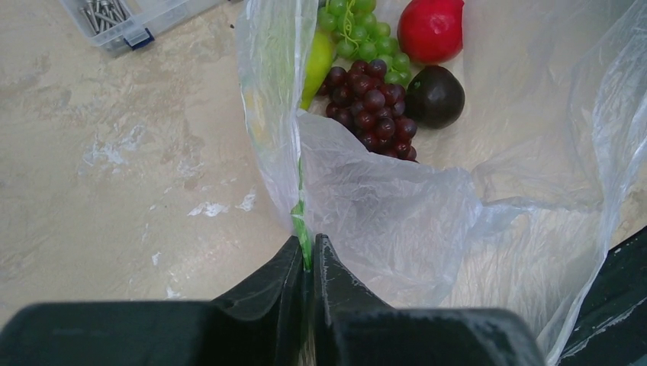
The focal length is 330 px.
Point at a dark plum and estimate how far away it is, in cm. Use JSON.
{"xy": [435, 96], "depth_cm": 32.7}
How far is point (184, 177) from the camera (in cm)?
33.8
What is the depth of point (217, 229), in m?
0.336
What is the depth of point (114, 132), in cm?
33.4
